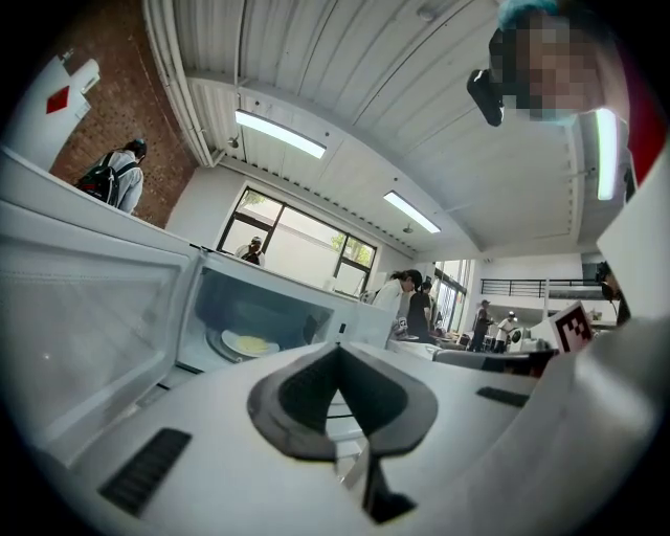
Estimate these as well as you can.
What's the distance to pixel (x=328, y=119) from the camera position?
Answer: about 1.25 meters
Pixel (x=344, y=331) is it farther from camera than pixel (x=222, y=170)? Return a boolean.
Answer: false
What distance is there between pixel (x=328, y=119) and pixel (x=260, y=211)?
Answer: about 2.11 meters
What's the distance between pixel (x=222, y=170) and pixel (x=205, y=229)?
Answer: about 1.20 meters
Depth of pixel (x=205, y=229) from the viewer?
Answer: about 2.25 meters
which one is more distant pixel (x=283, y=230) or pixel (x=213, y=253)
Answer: pixel (x=283, y=230)
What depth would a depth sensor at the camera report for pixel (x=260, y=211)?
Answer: about 2.79 meters
